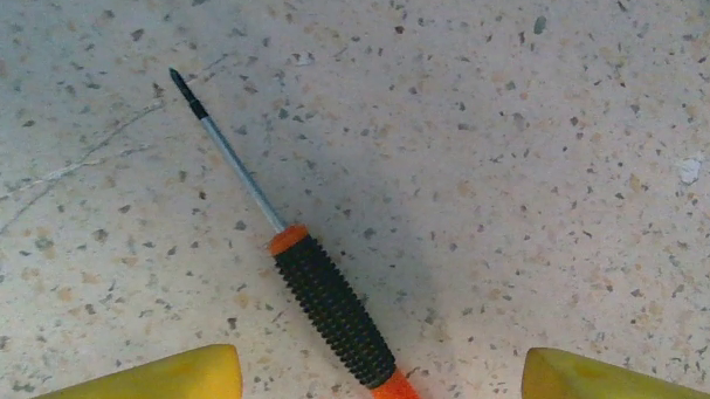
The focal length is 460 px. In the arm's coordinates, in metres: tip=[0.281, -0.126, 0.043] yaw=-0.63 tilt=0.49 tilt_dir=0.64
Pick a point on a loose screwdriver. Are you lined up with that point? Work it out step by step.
Loose screwdriver: at (333, 314)
Spot straight below the gripper: (366, 338)
Error right in the image ≈ -0.008 m
Error up in the image ≈ 0.006 m
Image right, in the arm's axes = (cos(yaw), sin(yaw)) = (cos(-0.63), sin(-0.63)) = (0.808, -0.589)
Image up, in the arm's axes = (-sin(yaw), cos(yaw)) = (0.589, 0.808)
Move = error right × image right + error up × image up = -0.008 × (0.808, -0.589) + 0.006 × (0.589, 0.808) = (-0.003, 0.010) m
Target = tip + move = (0.281, -0.126) + (-0.003, 0.010) = (0.278, -0.116) m
Distance to move = √((-0.003)² + 0.010²) = 0.010 m
Lined up (within 0.02 m)? 0.010 < 0.02, so yes
